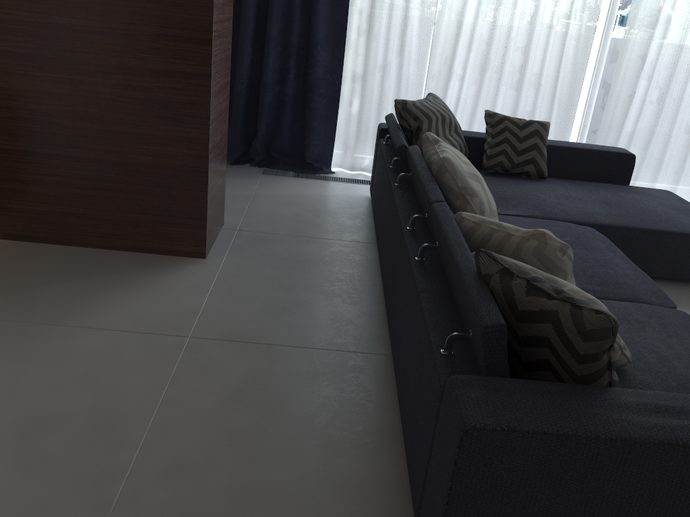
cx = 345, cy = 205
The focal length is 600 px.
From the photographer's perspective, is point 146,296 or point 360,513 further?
point 146,296

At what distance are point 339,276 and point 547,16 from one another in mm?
2520

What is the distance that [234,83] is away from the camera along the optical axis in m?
4.13

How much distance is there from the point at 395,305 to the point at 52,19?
181 cm

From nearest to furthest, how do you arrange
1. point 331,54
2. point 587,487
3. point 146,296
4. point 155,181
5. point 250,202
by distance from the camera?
1. point 587,487
2. point 146,296
3. point 155,181
4. point 250,202
5. point 331,54

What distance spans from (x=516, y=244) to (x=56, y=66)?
2008mm

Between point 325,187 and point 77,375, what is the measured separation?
7.71 ft

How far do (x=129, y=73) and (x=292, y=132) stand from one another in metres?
1.88

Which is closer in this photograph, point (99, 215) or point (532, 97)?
point (99, 215)

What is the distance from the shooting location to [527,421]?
1.16m

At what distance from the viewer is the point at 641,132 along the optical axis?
432 cm

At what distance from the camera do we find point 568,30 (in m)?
4.07

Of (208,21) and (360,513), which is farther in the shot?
(208,21)

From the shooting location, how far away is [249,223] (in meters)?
3.29

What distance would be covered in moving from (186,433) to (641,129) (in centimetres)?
388

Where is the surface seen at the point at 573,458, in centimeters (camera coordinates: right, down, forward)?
(44, 49, 116)

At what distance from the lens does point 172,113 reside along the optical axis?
258cm

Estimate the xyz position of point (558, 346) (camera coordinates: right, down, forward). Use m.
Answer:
(0.47, 0.31, 1.32)

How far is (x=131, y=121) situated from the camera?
8.51ft

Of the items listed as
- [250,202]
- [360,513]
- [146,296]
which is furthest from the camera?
[250,202]

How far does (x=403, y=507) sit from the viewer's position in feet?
5.11

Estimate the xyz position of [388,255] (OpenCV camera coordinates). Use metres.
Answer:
(0.19, 0.22, 2.57)

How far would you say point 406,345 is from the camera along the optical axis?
186 cm
